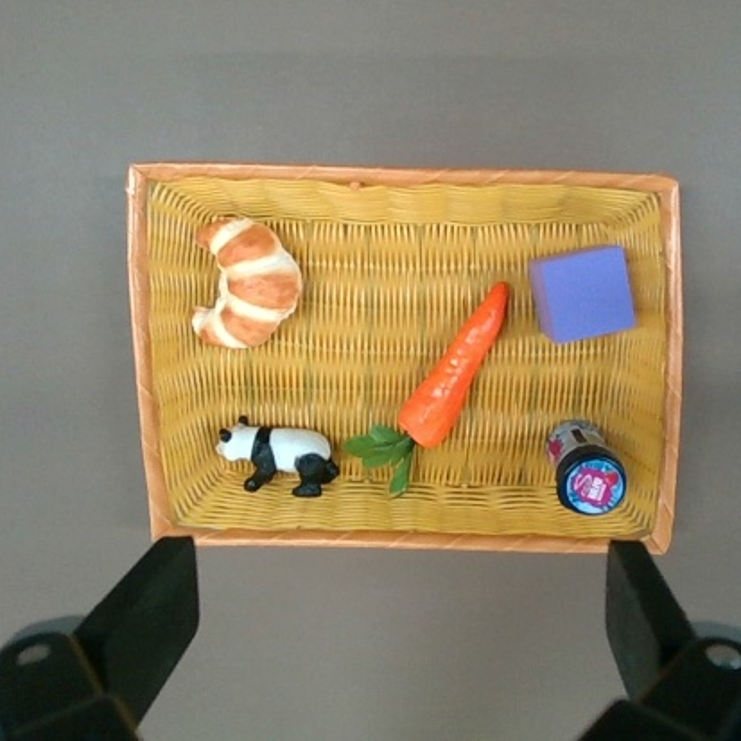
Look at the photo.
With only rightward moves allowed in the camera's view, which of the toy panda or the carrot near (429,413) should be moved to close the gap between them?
The toy panda
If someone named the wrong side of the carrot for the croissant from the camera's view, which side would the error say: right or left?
Right
